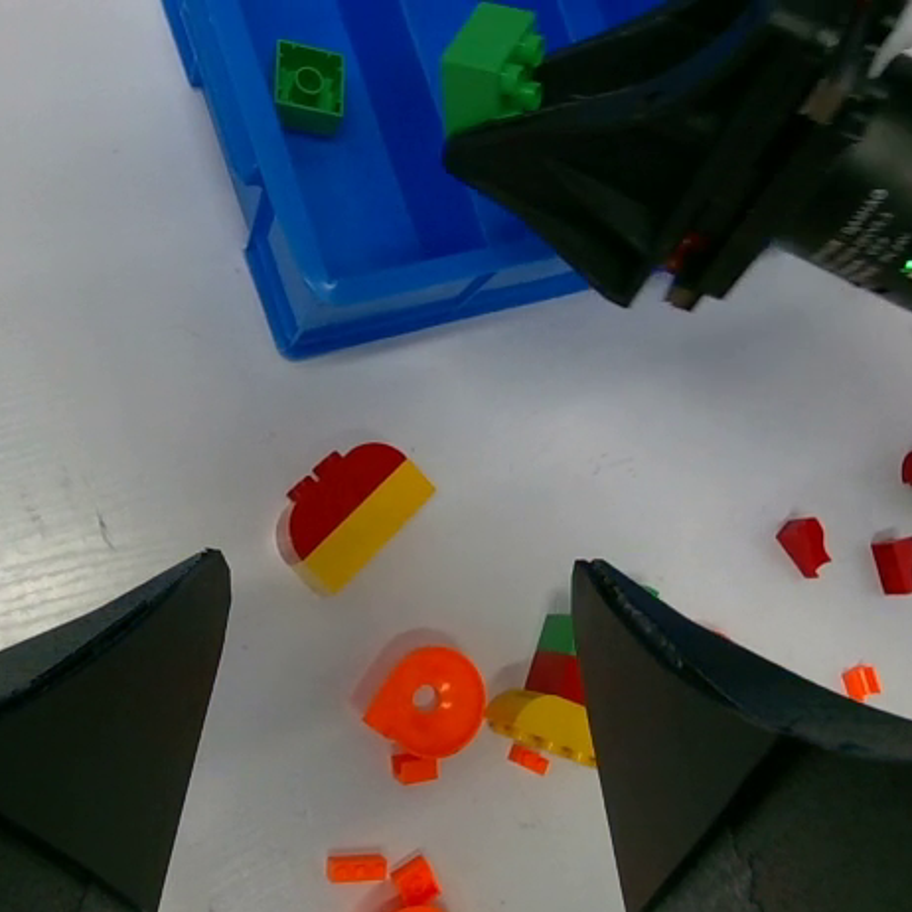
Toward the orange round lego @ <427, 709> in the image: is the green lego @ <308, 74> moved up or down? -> down
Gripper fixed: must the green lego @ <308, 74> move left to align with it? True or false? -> false
